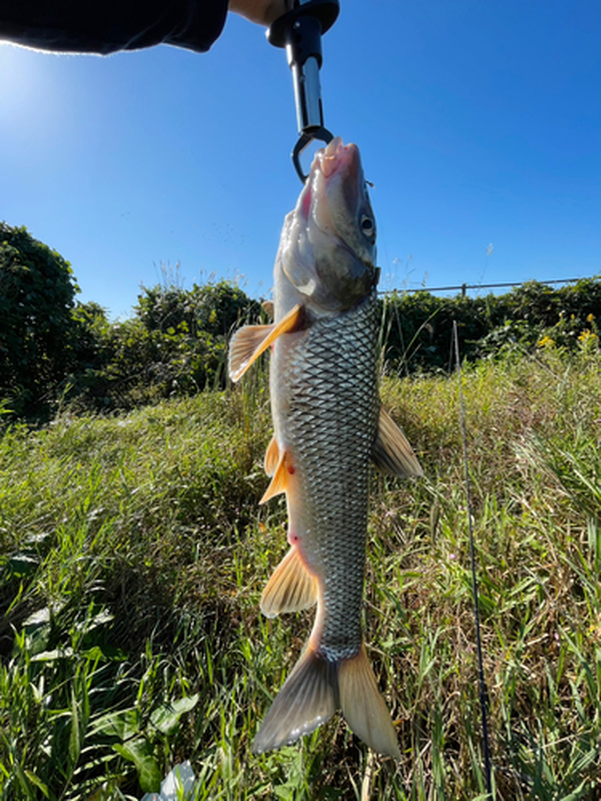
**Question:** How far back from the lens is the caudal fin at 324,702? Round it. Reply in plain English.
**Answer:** It's about 15 inches away.

